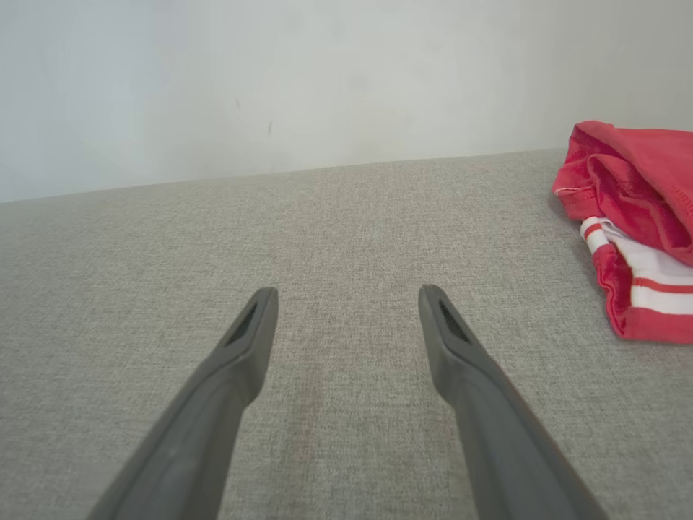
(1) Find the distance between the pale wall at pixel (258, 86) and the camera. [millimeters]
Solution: 454
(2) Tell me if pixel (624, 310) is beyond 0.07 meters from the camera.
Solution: yes
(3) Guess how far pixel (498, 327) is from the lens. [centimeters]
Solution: 15.2
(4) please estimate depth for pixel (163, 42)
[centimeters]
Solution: 43.6
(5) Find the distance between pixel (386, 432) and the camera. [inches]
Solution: 4.8
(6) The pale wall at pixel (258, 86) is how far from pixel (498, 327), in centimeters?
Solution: 42.5
